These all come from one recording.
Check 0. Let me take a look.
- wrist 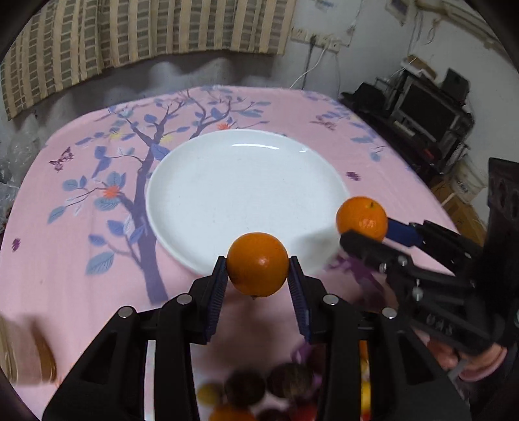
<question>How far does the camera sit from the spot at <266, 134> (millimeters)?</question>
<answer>314 mm.</answer>
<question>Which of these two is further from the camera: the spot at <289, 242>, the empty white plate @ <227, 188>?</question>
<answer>The empty white plate @ <227, 188>.</answer>
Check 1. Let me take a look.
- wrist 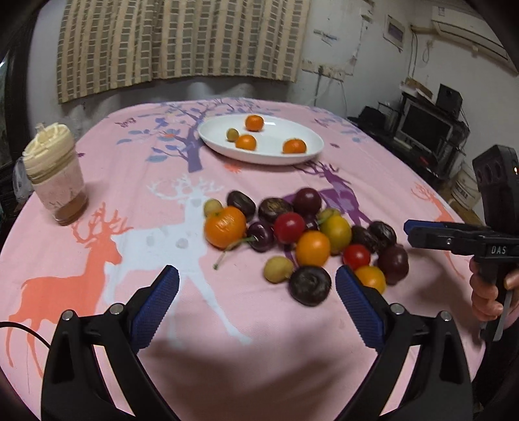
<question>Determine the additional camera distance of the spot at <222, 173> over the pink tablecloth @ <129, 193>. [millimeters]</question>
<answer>60 mm.</answer>
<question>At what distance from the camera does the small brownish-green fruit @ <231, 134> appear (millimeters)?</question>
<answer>370 mm.</answer>
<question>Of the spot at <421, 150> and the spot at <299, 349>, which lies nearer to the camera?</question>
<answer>The spot at <299, 349>.</answer>
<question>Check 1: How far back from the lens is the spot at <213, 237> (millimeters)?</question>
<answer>182 mm.</answer>
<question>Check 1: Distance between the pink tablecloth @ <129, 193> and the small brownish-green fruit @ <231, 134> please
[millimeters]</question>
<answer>226 mm.</answer>
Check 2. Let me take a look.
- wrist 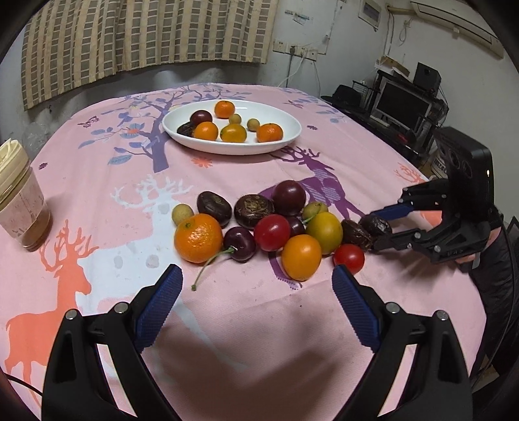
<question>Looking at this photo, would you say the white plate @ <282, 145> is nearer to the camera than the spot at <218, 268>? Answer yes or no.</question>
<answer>No.</answer>
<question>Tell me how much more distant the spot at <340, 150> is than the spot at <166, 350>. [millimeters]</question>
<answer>256 mm.</answer>
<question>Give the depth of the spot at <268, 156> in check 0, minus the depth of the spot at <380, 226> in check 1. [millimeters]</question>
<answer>109 mm.</answer>
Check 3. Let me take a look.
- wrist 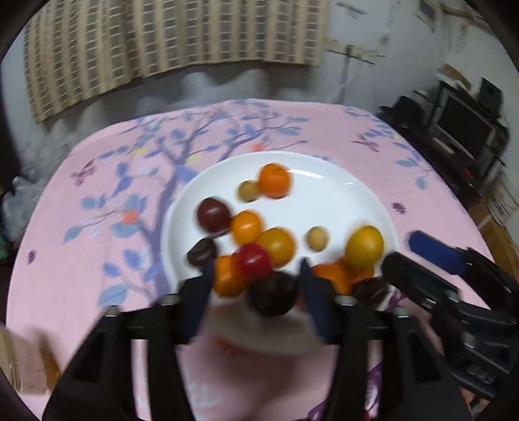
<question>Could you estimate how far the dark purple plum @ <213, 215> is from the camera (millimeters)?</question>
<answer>193 mm.</answer>
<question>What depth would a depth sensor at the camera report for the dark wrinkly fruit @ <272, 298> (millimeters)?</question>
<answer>151 mm.</answer>
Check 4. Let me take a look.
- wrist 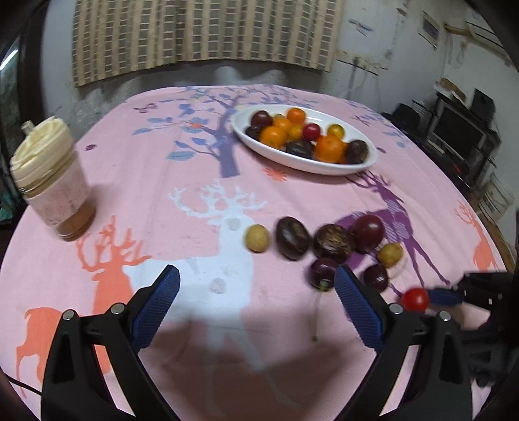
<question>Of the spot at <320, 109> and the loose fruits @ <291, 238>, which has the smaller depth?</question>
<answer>The loose fruits @ <291, 238>.</answer>
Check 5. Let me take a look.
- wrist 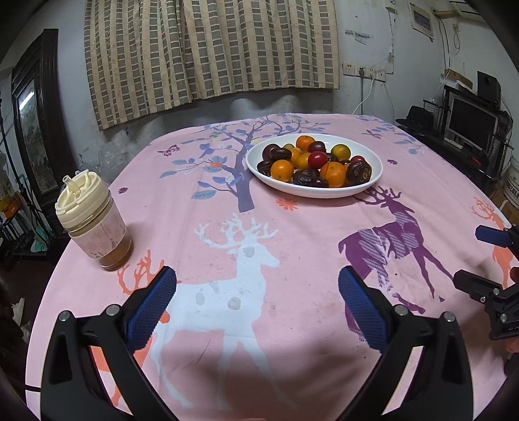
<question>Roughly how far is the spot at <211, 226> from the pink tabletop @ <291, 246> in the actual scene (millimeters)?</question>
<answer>112 mm.</answer>
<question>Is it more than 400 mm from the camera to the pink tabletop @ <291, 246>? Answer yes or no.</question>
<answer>No.</answer>
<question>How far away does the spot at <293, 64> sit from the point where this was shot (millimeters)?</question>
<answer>769 mm.</answer>
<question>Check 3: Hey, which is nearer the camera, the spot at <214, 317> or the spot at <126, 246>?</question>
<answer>The spot at <214, 317>.</answer>
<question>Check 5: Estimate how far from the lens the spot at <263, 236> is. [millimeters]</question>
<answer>243 mm.</answer>
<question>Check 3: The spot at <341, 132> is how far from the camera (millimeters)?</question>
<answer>403 mm.</answer>
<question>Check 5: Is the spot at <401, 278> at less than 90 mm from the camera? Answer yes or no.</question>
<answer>No.</answer>
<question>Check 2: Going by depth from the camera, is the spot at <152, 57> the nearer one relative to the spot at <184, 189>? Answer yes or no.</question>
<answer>No.</answer>
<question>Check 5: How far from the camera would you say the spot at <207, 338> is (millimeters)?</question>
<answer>150 mm.</answer>
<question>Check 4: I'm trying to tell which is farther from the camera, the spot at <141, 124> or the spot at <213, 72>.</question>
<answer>The spot at <213, 72>.</answer>
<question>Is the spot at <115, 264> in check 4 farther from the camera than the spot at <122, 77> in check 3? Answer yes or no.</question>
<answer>No.</answer>
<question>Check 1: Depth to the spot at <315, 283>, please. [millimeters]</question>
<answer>152 mm.</answer>
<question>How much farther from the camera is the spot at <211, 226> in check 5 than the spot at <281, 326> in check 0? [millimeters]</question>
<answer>97 mm.</answer>
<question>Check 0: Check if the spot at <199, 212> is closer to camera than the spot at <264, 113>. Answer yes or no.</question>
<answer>Yes.</answer>
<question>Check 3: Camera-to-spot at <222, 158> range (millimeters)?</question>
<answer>302 mm.</answer>
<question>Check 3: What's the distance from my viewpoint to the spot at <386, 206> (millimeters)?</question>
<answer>261 mm.</answer>
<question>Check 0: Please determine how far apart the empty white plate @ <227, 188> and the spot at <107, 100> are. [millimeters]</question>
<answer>883 mm.</answer>
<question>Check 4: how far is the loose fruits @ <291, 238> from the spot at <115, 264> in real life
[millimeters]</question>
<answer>161 mm.</answer>
